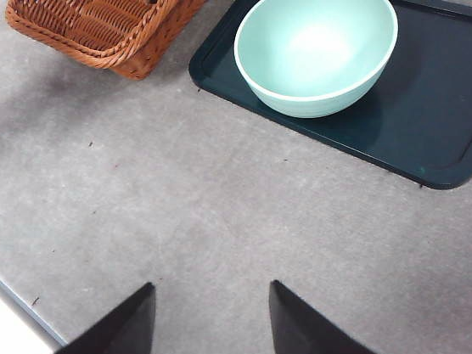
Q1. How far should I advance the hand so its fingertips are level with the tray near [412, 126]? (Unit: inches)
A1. Estimated 8 in.

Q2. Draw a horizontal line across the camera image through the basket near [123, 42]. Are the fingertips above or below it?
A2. The fingertips appear below the basket near [123, 42] in the camera image.

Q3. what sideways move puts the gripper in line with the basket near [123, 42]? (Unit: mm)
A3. 77 mm left, approximately.

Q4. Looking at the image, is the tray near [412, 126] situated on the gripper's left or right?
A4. The answer is right.

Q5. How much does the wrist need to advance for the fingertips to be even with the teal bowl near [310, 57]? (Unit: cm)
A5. 27 cm in the pointing direction.

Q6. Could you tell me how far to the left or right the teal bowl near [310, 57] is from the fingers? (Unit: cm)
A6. That's 9 cm right.

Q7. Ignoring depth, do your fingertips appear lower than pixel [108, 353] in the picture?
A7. No.

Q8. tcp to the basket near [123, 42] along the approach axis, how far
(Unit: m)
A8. Still 0.26 m.

